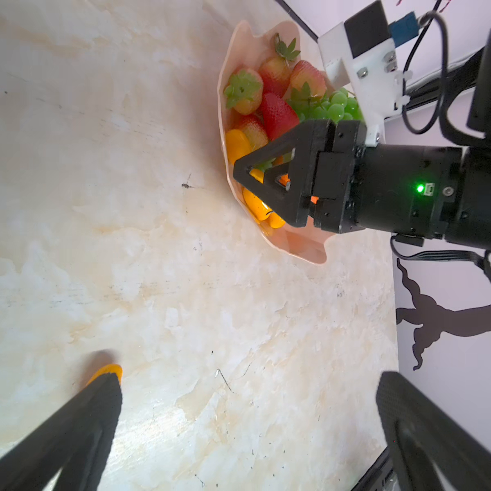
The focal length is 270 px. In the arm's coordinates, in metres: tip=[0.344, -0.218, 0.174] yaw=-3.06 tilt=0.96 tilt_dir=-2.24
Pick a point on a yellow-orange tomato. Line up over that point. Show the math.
Yellow-orange tomato: at (238, 145)
Where the gripper would land: (98, 335)
Error right in the image ≈ 0.096 m
Error up in the image ≈ 0.159 m
Image right, in the arm's axes = (cos(yaw), sin(yaw)) = (cos(-3.06), sin(-3.06)) = (-0.997, -0.082)
Image up, in the arm's axes = (-sin(yaw), cos(yaw)) = (0.082, -0.997)
Move = error right * image right + error up * image up = 0.096 * (-0.997, -0.082) + 0.159 * (0.082, -0.997) = (-0.083, -0.166) m
Target = tip + move = (0.344, -0.218) + (-0.083, -0.166) = (0.261, -0.384) m
Length of the move = sqrt((-0.083)^2 + (-0.166)^2) = 0.186 m
Lined up before the move (within 0.02 m)? 0.186 >= 0.02, so no
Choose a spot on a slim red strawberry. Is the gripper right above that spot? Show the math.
Slim red strawberry: at (279, 115)
Where the gripper would land: (98, 335)
Error right in the image ≈ 0.138 m
Error up in the image ≈ 0.198 m
Image right, in the arm's axes = (cos(yaw), sin(yaw)) = (cos(-3.06), sin(-3.06)) = (-0.997, -0.082)
Image up, in the arm's axes = (-sin(yaw), cos(yaw)) = (0.082, -0.997)
Move = error right * image right + error up * image up = 0.138 * (-0.997, -0.082) + 0.198 * (0.082, -0.997) = (-0.121, -0.209) m
Target = tip + move = (0.344, -0.218) + (-0.121, -0.209) = (0.223, -0.427) m
Length of the move = sqrt((-0.121)^2 + (-0.209)^2) = 0.241 m
Lined up (within 0.02 m)? 0.241 >= 0.02, so no
